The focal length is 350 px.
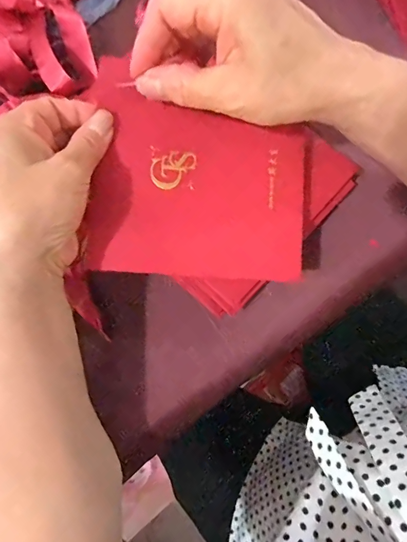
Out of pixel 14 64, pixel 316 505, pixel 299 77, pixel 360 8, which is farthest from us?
pixel 360 8

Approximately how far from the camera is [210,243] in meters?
0.229

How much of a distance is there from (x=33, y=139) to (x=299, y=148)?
0.542 feet

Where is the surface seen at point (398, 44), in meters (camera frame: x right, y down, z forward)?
(0.180, -0.209, 0.327)

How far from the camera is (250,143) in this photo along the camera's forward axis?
0.236 metres

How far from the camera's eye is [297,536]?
0.201 m

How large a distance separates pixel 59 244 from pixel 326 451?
0.689ft

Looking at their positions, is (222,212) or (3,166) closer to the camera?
(3,166)

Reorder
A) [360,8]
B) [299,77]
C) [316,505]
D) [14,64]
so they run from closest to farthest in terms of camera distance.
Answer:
[299,77], [316,505], [14,64], [360,8]

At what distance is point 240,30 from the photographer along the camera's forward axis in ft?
0.553

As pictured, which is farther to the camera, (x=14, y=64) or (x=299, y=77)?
(x=14, y=64)

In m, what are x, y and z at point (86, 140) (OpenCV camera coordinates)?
(-0.069, -0.077, 0.210)

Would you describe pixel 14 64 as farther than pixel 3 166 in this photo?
Yes

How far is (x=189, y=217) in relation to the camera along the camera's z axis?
0.761 ft

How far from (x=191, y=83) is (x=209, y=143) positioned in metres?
0.051

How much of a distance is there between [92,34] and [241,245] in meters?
0.261

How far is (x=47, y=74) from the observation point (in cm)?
28.5

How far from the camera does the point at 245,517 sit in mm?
368

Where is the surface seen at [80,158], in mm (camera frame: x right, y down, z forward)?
(-70, -64, 202)

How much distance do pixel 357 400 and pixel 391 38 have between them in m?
0.322

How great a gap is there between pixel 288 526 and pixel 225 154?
230mm

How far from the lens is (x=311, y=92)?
0.177 metres

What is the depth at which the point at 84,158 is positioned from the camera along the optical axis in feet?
0.669
